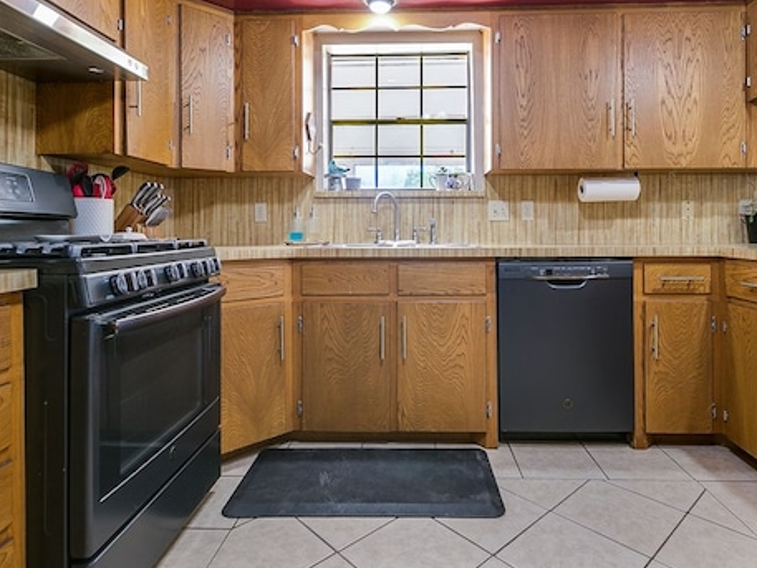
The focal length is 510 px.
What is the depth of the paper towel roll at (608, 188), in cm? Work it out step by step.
Endpoints: (576, 189), (641, 189)
Actual span ≈ 33.1 cm
Span in the image = 641 - 576 = 65 px
Distance = focal length × actual span / span in the image = 510 × 33.1 / 65 = 259.7 cm
